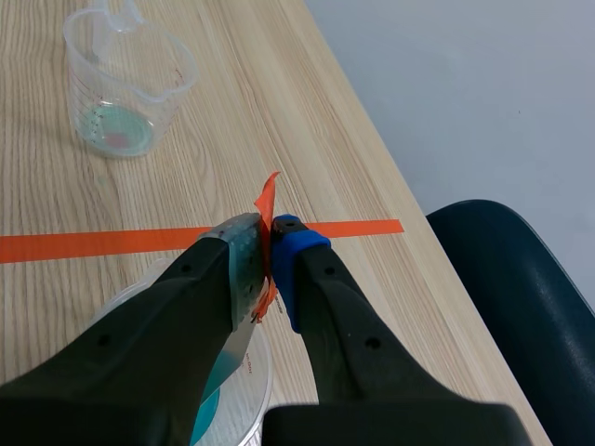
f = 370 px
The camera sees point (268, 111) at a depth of 18.1 inches.
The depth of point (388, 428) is 1.7 inches.
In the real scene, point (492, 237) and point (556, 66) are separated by 22.0 inches, point to point.
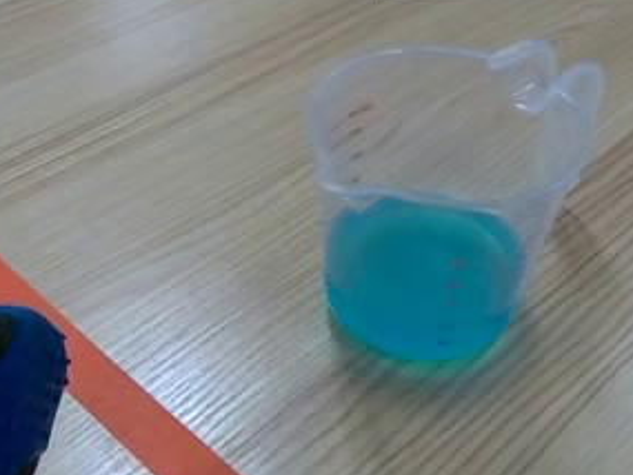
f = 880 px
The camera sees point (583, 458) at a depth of 11.5 inches.
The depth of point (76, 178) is 15.9 inches.
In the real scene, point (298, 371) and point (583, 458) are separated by 4.1 inches, point to point.
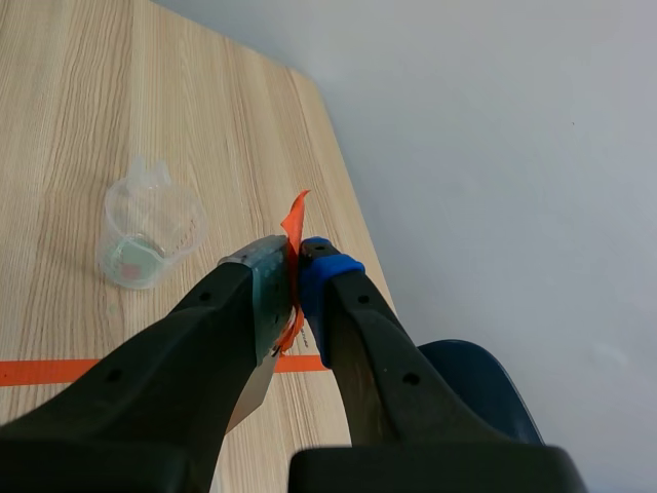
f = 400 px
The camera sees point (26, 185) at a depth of 15.7 inches.
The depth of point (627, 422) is 50.9 inches.
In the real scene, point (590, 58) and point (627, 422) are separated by 46.5 inches, point to point.
